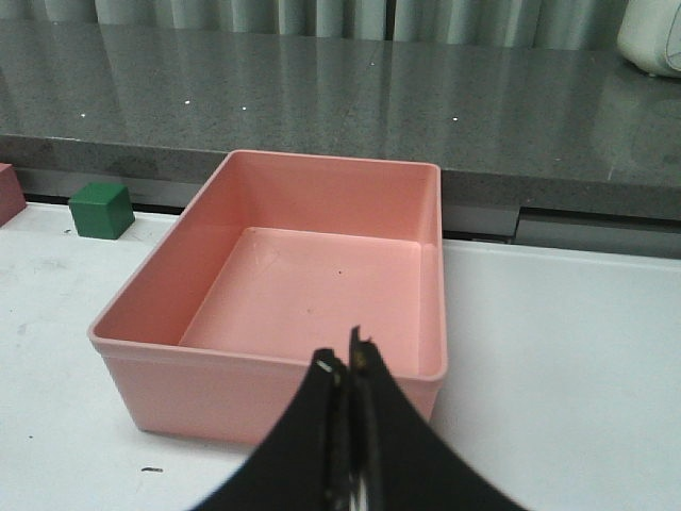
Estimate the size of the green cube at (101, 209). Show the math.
Real size ≈ 6.6 cm
Opposite edges: (101, 183), (101, 237)
Size in the image = 237 − 183 = 54 px
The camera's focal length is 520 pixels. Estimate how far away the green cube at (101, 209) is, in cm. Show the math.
Distance = focal length × real size ÷ size in the image = 520 × 6.6 ÷ 54 = 63.6 cm
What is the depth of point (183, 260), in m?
0.479
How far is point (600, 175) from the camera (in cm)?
58.5
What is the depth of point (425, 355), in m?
0.420
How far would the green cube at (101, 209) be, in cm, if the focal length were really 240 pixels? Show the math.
Distance = focal length × real size ÷ size in the image = 240 × 6.6 ÷ 54 = 29.3 cm
